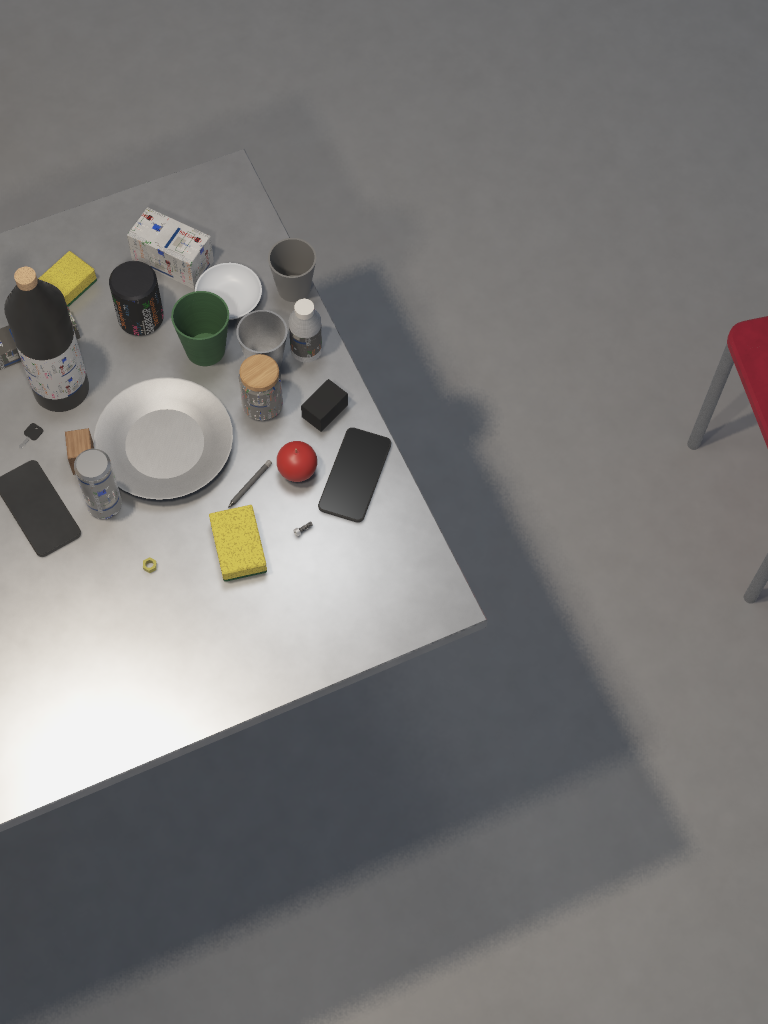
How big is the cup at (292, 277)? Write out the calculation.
Real span ≈ 10.0 cm
Edge pixels: (292, 238), (292, 301)
Apparent span = 301 - 238 = 63 px
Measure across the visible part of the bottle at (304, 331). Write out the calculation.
Real span ≈ 5.0 cm
Edge pixels: (289, 331), (321, 331)
Apparent span = 321 - 289 = 32 px
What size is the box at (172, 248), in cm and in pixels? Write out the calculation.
Real span ≈ 13.7 cm
Edge pixels: (131, 229), (209, 266)
Apparent span = √((209 - 131)² + (266 - 229)²) = 86 px
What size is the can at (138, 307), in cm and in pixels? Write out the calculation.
Real span ≈ 12.2 cm
Edge pixels: (128, 261), (144, 334)
Apparent span = √((144 - 128)² + (334 - 261)²) = 75 px
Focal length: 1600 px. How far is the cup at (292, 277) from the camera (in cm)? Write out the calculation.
Depth = focal length × real span / apparent span = 1600 × 10.0 / 63 = 254.0 cm
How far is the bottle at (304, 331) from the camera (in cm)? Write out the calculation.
Depth = focal length × real span / apparent span = 1600 × 5.0 / 32 = 250.0 cm
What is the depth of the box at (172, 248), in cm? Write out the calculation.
Depth = focal length × real span / apparent span = 1600 × 13.7 / 86 = 254.9 cm
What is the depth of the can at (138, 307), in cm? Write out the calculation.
Depth = focal length × real span / apparent span = 1600 × 12.2 / 75 = 260.3 cm
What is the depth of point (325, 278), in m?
3.753
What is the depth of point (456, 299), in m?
3.734
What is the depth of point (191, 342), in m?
2.466
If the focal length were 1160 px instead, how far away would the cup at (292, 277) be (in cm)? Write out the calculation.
Depth = focal length × real span / apparent span = 1160 × 10.0 / 63 = 184.1 cm
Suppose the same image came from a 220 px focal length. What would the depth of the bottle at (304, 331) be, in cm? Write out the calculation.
Depth = focal length × real span / apparent span = 220 × 5.0 / 32 = 34.4 cm
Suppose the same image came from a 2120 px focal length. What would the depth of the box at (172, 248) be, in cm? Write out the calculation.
Depth = focal length × real span / apparent span = 2120 × 13.7 / 86 = 337.7 cm
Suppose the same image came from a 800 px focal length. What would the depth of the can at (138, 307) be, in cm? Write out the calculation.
Depth = focal length × real span / apparent span = 800 × 12.2 / 75 = 130.1 cm
